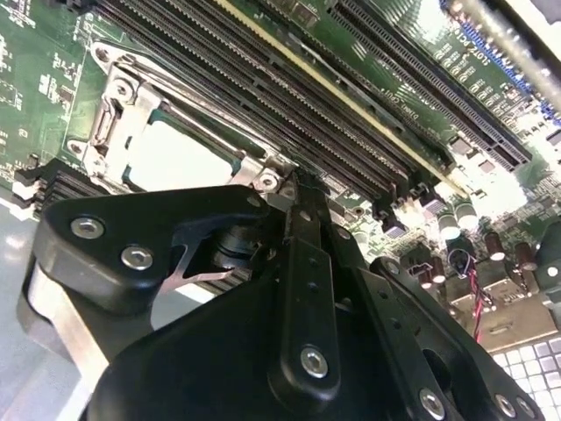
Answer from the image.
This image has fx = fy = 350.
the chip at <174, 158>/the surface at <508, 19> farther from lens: The chip at <174, 158>.
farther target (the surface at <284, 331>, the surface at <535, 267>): The surface at <535, 267>.
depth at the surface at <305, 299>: 77 millimeters.
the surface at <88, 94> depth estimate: 146 millimeters.
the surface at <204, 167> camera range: 153 millimeters.
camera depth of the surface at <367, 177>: 151 millimeters.
